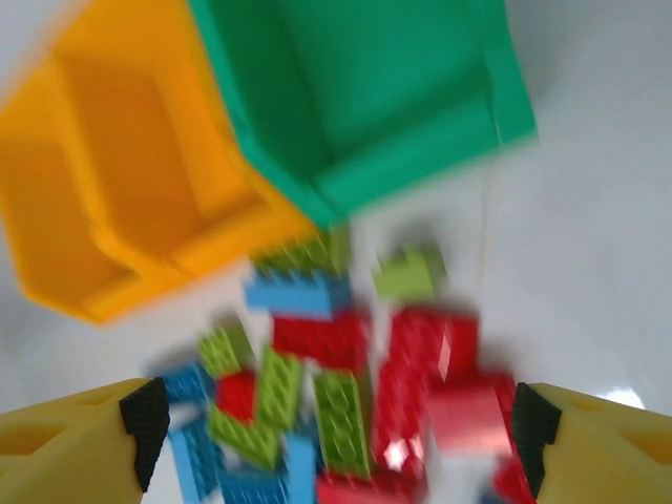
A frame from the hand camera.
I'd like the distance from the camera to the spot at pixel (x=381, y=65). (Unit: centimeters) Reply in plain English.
The z-distance from the camera to the spot at pixel (x=381, y=65) is 23.8 centimeters.
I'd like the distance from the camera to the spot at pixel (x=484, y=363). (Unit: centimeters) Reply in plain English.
The z-distance from the camera to the spot at pixel (x=484, y=363) is 23.2 centimeters.
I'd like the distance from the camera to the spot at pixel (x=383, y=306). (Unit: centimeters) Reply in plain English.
The z-distance from the camera to the spot at pixel (x=383, y=306) is 25.8 centimeters.
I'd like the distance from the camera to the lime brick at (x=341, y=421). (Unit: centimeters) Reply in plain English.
The z-distance from the camera to the lime brick at (x=341, y=421) is 26.0 centimeters.
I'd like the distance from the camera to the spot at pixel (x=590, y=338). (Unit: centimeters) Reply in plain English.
The z-distance from the camera to the spot at pixel (x=590, y=338) is 20.6 centimeters.
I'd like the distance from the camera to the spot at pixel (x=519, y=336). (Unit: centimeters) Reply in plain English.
The z-distance from the camera to the spot at pixel (x=519, y=336) is 22.2 centimeters.
